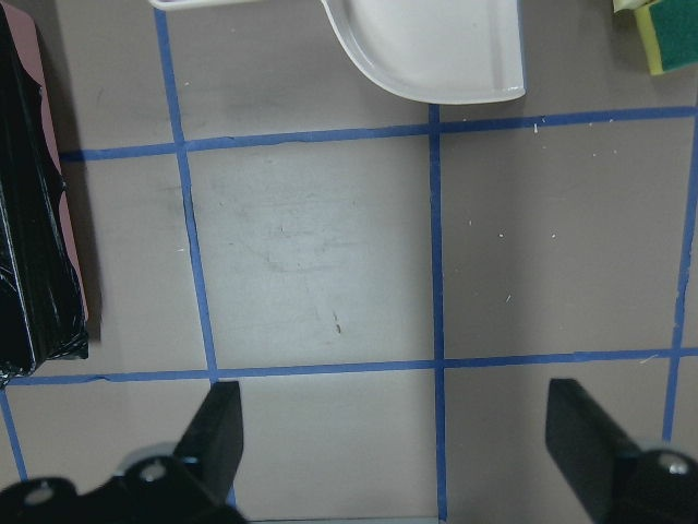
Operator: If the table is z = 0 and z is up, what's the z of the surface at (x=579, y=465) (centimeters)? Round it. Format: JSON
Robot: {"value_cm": 38}
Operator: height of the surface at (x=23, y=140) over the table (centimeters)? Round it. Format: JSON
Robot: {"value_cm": 7}
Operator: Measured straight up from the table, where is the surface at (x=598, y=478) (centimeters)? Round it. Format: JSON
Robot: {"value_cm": 39}
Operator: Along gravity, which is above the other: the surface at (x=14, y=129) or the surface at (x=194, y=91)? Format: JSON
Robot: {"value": "surface at (x=14, y=129)"}
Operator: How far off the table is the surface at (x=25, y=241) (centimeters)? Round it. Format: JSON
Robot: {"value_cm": 8}
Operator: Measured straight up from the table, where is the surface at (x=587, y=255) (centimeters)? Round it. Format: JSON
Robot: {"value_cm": 0}
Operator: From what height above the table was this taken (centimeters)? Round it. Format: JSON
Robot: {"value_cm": 49}
